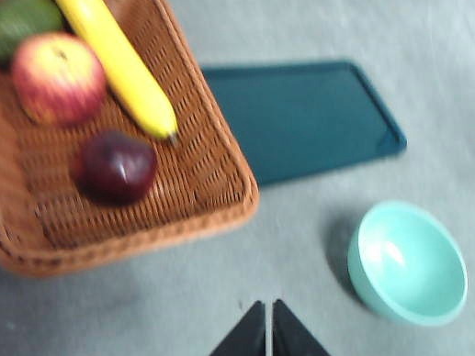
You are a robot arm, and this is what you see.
[INFO] width of the red-orange fruit near (58, 77): 66 mm
[INFO] farther from camera (the red-orange fruit near (58, 77) vs the yellow banana): the yellow banana
[INFO] camera range to the dark maroon plum: 307 mm
